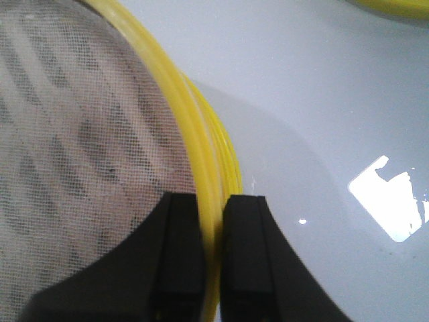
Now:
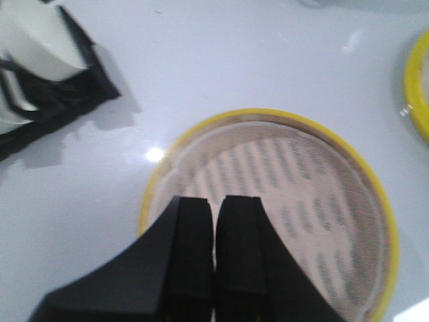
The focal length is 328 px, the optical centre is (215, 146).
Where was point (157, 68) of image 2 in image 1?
out of view
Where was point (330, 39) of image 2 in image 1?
out of view
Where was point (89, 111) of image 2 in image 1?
out of view
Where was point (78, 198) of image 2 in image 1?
out of view
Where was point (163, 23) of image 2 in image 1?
out of view
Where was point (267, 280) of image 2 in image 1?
on the gripper
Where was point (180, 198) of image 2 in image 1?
on the gripper
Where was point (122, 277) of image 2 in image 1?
on the gripper
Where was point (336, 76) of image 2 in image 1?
out of view
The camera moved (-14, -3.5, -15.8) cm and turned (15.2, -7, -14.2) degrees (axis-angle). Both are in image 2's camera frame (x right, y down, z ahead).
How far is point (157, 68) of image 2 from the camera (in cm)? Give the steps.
Same point in image 1: out of view, so can't triangulate
Depth by eye ~ 49.9 cm
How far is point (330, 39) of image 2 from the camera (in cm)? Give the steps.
Same point in image 1: out of view, so can't triangulate
Depth by eye ~ 46.6 cm
